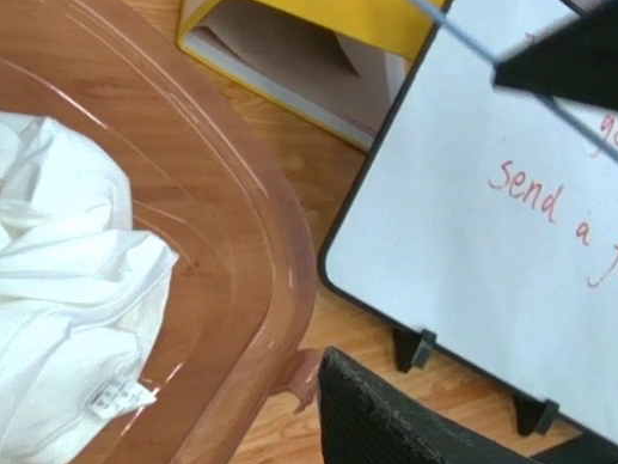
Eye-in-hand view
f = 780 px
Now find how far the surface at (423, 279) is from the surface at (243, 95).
22.4cm
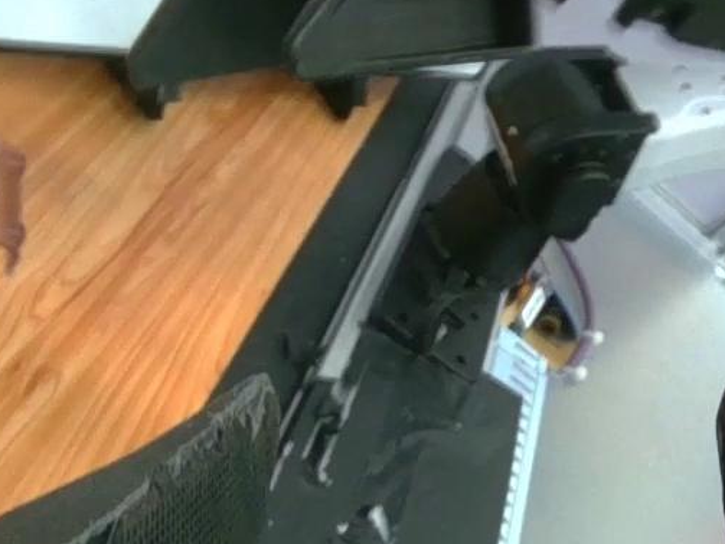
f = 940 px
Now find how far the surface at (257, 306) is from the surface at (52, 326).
10.2cm
